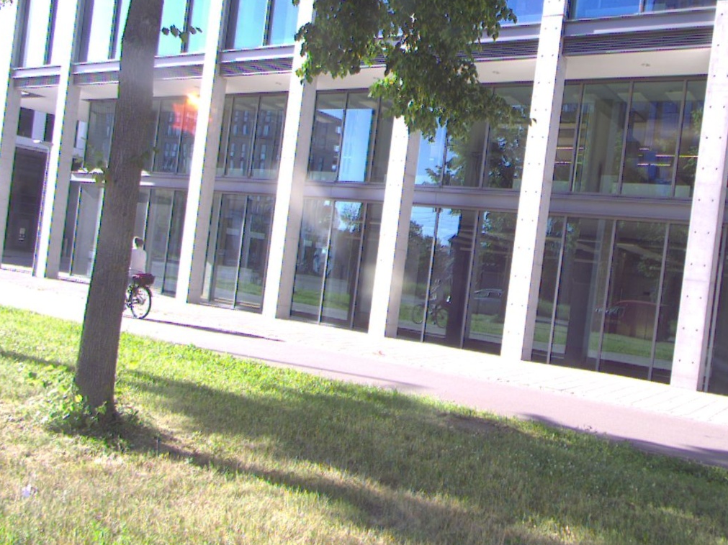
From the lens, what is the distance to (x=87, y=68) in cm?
2670

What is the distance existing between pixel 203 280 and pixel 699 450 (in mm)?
17238

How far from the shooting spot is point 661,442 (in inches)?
315

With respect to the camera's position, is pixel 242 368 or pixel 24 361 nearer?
pixel 24 361

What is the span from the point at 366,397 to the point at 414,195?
9.38 m

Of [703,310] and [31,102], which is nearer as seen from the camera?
[703,310]

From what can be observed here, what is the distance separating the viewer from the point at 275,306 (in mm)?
19861

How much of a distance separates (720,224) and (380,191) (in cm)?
974

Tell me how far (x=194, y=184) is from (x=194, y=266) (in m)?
2.36

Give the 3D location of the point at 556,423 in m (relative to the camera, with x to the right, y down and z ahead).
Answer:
(2.42, 1.84, 8.63)

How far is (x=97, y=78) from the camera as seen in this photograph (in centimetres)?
2644

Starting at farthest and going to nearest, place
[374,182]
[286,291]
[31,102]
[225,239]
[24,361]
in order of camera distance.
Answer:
[31,102]
[225,239]
[374,182]
[286,291]
[24,361]

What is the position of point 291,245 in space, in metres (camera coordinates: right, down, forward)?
(-1.89, -0.70, 19.99)

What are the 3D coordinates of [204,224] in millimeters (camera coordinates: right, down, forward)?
(-4690, -1378, 22414)

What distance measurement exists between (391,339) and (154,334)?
18.1ft

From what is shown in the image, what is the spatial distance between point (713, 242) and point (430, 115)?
848 centimetres

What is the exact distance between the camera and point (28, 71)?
29.1 m

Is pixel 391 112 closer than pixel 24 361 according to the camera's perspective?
Yes

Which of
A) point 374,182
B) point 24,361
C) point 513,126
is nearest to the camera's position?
point 513,126

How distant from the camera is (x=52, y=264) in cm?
2740

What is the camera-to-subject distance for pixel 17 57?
3003 cm

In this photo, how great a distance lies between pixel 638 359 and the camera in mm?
21061

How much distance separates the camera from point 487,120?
593cm
